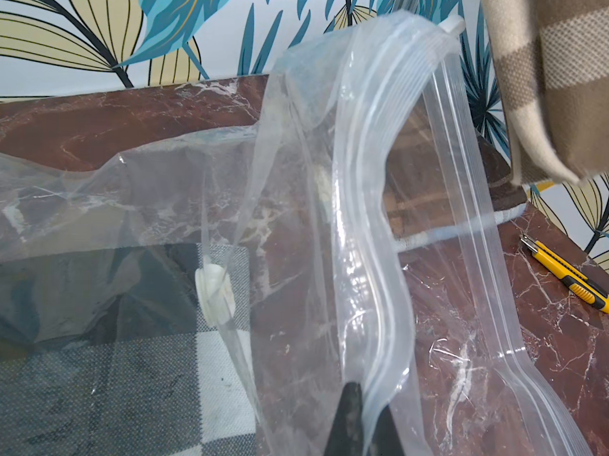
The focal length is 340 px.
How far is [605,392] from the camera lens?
0.361m

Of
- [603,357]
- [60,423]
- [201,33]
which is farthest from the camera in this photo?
[201,33]

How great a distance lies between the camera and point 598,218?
0.521 metres

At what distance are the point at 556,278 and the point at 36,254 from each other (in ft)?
2.023

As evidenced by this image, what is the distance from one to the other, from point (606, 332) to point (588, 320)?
28mm

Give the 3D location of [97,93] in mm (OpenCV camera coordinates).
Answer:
(-262, -165, 476)

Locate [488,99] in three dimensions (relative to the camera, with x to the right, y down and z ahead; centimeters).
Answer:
(37.0, -24.3, 60.9)

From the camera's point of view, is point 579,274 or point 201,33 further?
point 201,33

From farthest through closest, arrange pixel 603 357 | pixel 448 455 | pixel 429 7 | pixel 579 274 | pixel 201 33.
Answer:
pixel 429 7 → pixel 201 33 → pixel 579 274 → pixel 603 357 → pixel 448 455

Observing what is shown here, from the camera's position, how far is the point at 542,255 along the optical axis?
457 millimetres

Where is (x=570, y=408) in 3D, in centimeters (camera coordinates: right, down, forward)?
(29.8, 19.0, 34.2)

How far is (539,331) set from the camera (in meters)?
0.394

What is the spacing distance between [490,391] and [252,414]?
0.240m

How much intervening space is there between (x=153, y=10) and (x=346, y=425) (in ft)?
1.779

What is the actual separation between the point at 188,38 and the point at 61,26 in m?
0.147

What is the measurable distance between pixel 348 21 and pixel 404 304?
2.277ft

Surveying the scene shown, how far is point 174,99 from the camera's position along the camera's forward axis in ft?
1.646

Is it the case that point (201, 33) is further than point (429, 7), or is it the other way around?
point (429, 7)

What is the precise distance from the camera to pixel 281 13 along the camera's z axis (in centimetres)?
56.7

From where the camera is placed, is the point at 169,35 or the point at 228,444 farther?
the point at 169,35

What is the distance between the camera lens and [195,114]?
1.615 feet

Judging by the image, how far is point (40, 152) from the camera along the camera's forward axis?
1.332ft

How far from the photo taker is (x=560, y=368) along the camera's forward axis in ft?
1.212
